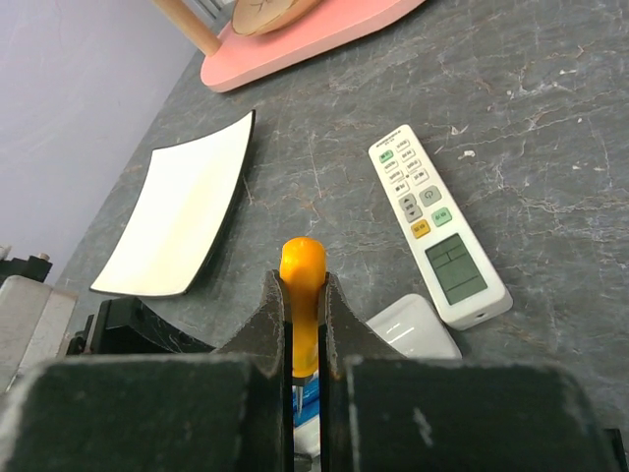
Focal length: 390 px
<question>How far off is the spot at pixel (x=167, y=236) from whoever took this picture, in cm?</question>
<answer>43.7 cm</answer>
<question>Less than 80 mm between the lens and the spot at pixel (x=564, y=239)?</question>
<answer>Nope</answer>
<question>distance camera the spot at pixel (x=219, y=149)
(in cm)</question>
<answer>44.2 cm</answer>
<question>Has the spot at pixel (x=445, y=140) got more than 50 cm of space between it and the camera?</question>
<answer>Nope</answer>
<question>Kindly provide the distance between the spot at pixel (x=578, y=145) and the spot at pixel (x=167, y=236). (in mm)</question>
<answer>390 mm</answer>
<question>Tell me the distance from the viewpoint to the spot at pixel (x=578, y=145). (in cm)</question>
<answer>21.7 cm</answer>
